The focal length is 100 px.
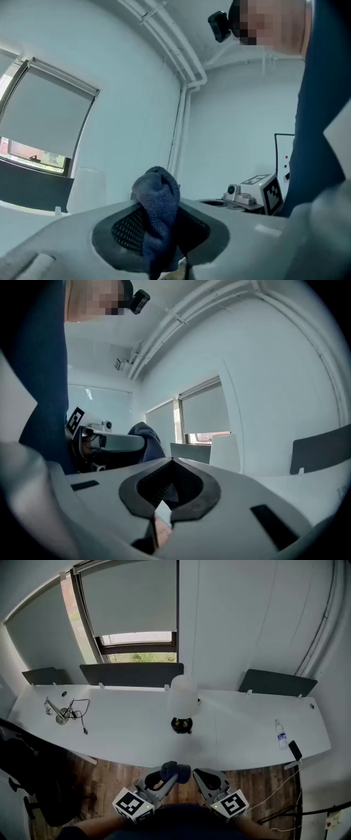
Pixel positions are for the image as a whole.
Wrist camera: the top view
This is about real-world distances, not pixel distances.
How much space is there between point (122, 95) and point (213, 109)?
137.3cm

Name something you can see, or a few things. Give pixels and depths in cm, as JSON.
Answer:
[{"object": "dark blue knitted cloth", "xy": [156, 202], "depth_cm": 7.3}]

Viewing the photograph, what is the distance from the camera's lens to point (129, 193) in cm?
80.9

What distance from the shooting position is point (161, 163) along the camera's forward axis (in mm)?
1245

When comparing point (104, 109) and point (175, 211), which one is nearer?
point (175, 211)

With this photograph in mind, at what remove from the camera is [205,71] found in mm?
2003

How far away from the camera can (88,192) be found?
0.238 metres

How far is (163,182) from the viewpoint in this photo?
9.1 centimetres

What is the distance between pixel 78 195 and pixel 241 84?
7.546ft

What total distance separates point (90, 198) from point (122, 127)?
670mm

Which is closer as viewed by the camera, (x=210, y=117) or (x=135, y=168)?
(x=135, y=168)

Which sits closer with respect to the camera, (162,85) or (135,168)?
(135,168)

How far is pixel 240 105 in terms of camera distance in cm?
143.1

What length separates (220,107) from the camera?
1585 millimetres

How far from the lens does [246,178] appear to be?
1.088 m

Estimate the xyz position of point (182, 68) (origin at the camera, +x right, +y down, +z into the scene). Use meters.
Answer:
(0.152, -1.233, 1.576)

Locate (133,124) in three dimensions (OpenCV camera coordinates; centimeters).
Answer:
(-39.7, -15.3, 90.6)

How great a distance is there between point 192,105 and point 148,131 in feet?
3.697
